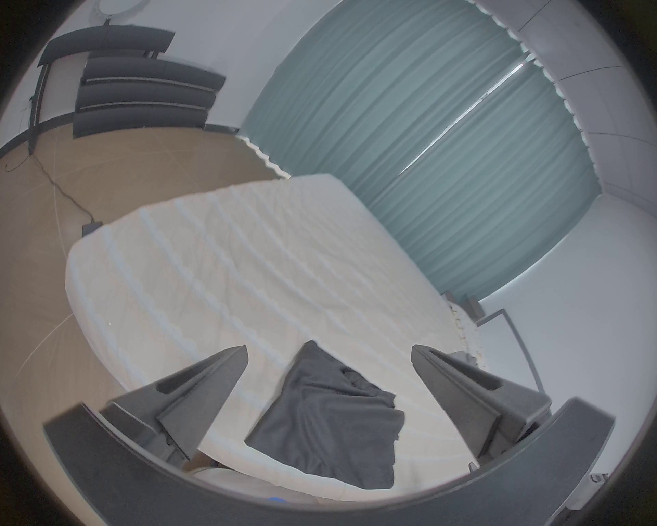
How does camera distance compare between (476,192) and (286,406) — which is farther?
(476,192)

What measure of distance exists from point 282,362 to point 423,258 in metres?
1.774

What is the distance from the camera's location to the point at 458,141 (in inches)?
43.59

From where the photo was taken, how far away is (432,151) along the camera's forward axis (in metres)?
1.236

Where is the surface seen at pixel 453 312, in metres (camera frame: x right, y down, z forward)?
(1.160, 0.457, 1.387)

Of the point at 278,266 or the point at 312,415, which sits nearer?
the point at 312,415

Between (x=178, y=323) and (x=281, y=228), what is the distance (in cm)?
33.9

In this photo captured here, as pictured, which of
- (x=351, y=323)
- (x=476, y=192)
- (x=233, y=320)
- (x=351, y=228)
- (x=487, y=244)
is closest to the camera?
(x=233, y=320)

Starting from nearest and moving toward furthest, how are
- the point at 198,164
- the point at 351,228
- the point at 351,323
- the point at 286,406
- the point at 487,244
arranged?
the point at 286,406, the point at 351,323, the point at 351,228, the point at 198,164, the point at 487,244

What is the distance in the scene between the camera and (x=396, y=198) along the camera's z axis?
1522mm

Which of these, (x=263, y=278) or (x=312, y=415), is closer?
(x=312, y=415)

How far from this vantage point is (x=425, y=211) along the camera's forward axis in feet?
4.864

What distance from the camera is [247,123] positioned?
157.1cm

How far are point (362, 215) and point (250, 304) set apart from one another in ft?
3.212

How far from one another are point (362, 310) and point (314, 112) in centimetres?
179.0

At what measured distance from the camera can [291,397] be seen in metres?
0.224

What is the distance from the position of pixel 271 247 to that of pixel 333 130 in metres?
1.561

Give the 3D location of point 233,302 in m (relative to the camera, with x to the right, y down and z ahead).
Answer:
(-0.157, 0.066, 0.274)

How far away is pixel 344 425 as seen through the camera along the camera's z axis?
247 millimetres

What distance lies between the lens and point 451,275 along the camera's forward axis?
1.664 meters

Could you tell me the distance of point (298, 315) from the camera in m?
0.353

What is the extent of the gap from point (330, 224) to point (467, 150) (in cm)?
149.0

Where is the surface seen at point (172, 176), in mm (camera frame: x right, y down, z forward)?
(-915, -507, 778)
